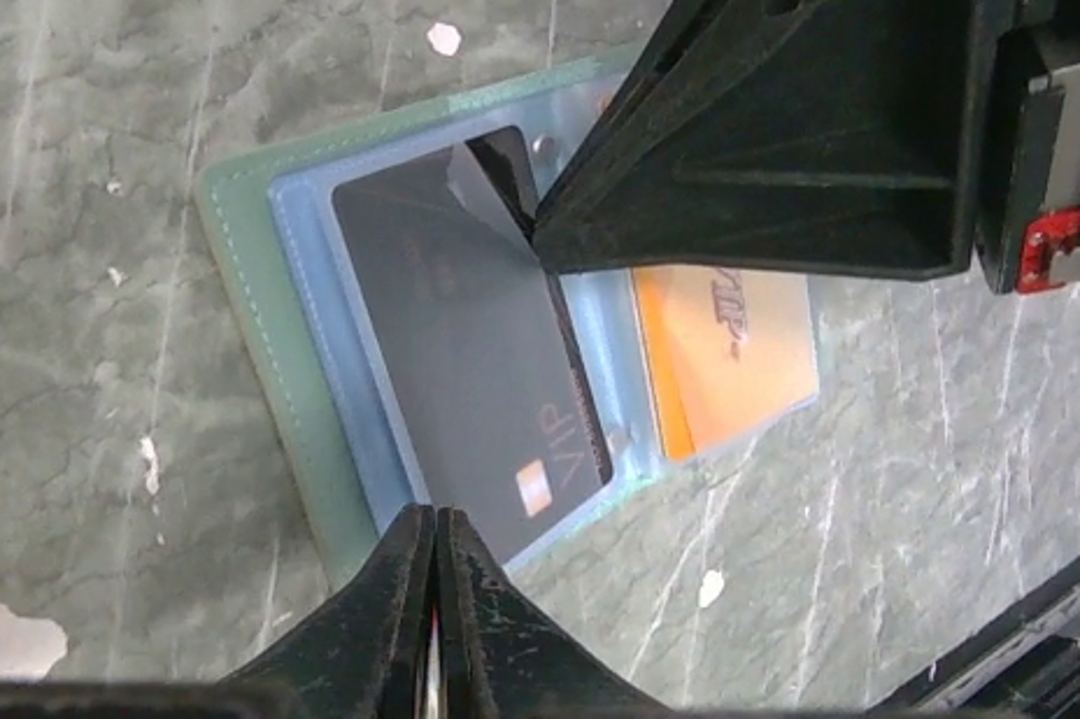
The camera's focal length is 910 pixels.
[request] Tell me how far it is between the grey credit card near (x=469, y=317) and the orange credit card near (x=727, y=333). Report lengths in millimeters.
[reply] 72 mm.
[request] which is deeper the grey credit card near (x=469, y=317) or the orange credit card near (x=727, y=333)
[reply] The orange credit card.
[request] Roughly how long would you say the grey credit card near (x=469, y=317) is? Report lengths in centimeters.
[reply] 8.6 cm.
